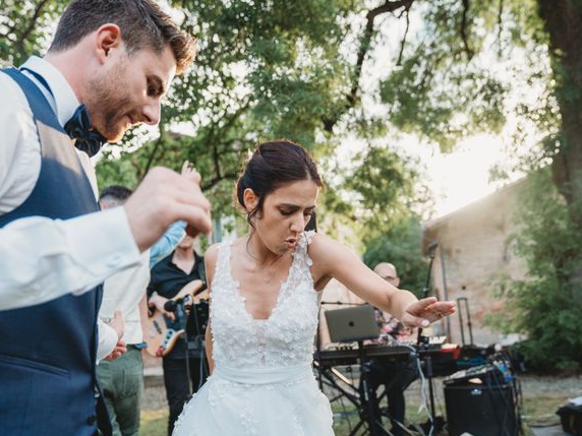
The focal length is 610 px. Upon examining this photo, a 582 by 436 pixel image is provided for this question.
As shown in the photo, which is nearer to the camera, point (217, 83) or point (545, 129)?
point (217, 83)

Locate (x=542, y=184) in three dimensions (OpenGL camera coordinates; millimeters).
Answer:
(5164, 688, -12581)

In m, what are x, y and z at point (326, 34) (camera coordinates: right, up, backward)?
(0.57, 3.01, -10.11)

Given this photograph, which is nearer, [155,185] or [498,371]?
[155,185]

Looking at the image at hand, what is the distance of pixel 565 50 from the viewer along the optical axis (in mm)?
12594

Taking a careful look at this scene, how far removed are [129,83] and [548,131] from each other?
40.1ft

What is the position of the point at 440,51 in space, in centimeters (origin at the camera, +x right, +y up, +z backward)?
(371, 415, -1534)

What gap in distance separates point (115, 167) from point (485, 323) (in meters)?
9.49

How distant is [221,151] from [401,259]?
26566mm

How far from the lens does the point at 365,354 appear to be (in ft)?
20.6

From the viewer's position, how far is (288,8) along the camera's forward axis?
9.78 metres

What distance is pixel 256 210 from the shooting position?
10.6ft

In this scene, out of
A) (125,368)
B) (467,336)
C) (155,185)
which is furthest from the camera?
(467,336)

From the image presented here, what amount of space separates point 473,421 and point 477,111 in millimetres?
8553

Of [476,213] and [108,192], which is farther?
[476,213]

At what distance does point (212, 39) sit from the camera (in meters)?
9.78

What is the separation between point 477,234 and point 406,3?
15445mm

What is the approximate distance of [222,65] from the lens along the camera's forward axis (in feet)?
33.1

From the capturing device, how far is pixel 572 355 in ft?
41.2

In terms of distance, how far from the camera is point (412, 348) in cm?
620

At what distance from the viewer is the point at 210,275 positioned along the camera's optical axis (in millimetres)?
3524

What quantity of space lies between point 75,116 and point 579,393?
10.8 m

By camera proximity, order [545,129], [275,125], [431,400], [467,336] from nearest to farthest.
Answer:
1. [431,400]
2. [275,125]
3. [545,129]
4. [467,336]
